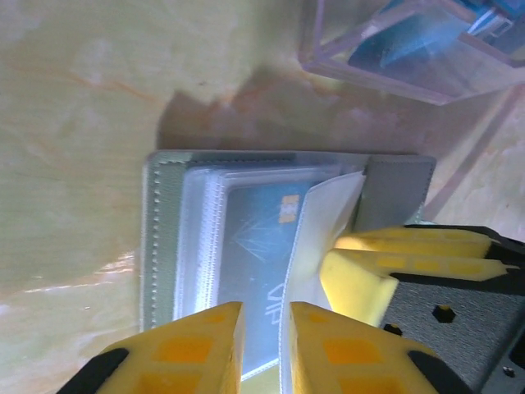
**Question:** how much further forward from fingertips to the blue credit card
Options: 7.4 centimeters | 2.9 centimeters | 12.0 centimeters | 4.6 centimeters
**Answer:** 2.9 centimeters

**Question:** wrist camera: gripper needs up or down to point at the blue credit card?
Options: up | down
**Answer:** up

